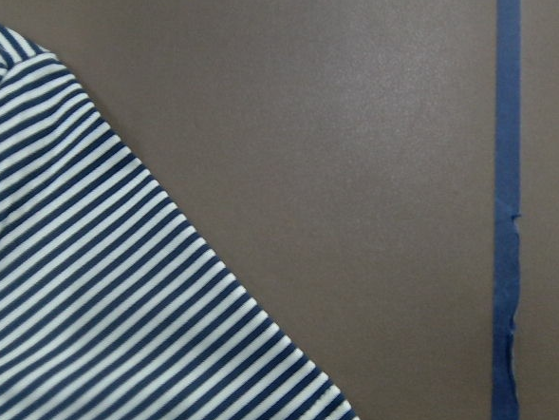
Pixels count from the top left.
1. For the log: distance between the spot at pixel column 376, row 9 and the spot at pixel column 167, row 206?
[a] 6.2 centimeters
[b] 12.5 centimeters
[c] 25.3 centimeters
[b]
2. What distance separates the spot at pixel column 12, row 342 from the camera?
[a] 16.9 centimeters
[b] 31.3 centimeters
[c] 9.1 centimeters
[a]
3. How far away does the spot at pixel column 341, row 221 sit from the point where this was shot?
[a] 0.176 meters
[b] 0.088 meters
[a]
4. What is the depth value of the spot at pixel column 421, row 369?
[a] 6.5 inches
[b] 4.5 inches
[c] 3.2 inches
[a]
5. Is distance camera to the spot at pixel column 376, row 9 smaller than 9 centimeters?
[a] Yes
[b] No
[b]
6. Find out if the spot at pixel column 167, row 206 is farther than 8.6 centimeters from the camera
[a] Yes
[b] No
[a]
